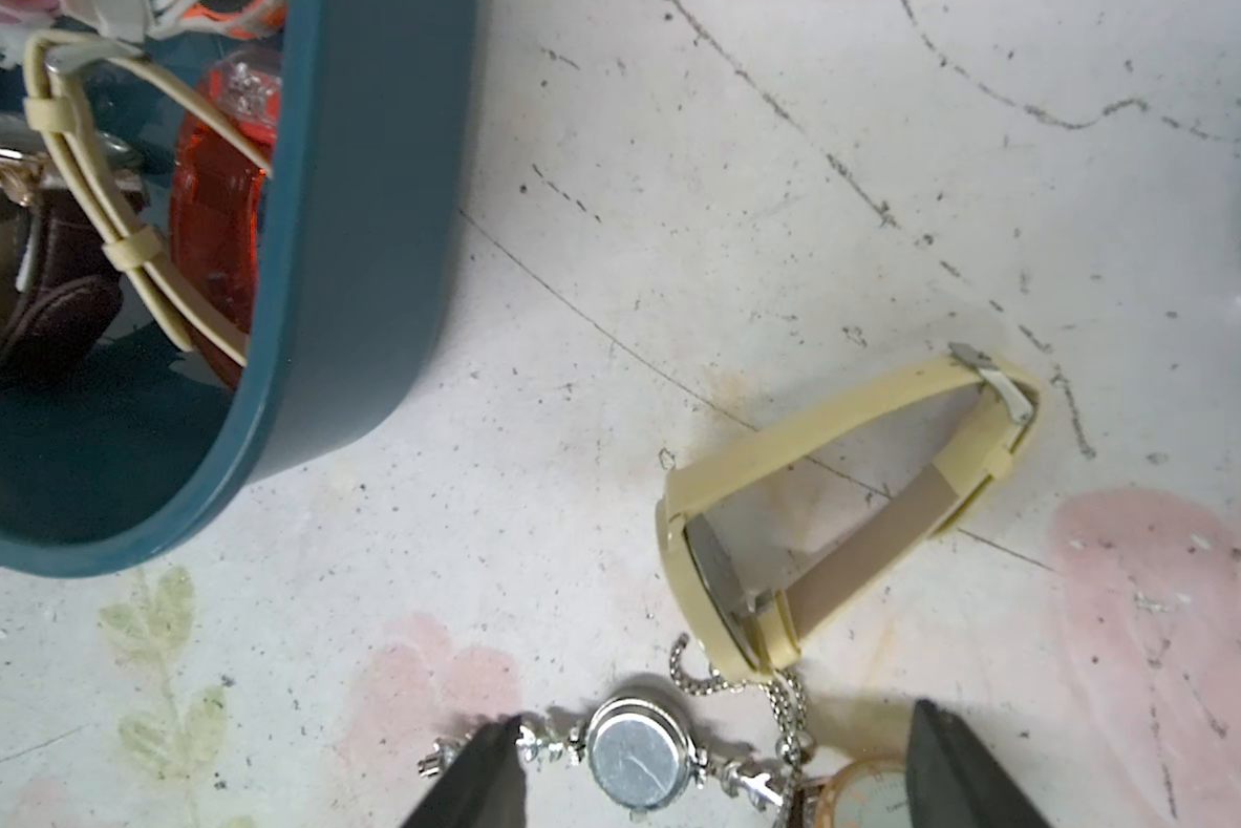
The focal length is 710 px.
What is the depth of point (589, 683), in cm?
17.4
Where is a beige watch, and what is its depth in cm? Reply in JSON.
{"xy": [766, 629], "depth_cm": 14.7}
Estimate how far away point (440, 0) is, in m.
0.14
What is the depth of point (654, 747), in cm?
16.5
